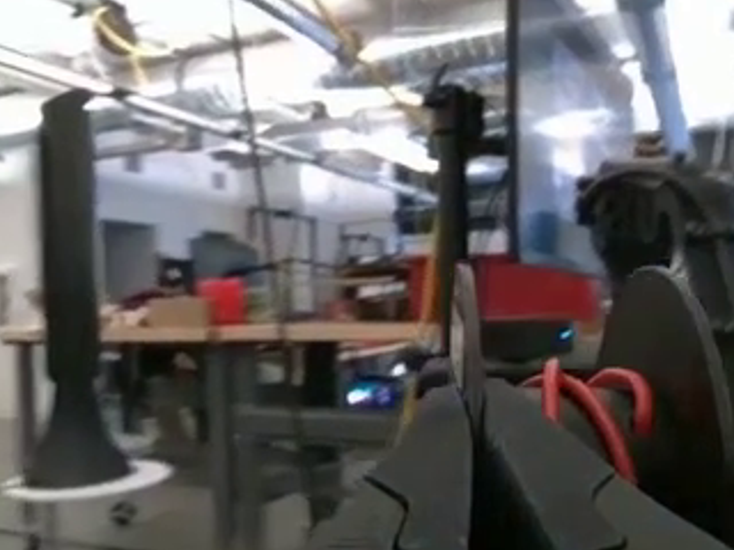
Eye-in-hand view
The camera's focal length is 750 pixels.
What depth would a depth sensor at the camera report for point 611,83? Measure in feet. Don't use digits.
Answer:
four feet
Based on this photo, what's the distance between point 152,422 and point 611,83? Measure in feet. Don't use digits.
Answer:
nine feet
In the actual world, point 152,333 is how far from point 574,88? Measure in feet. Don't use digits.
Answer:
six feet
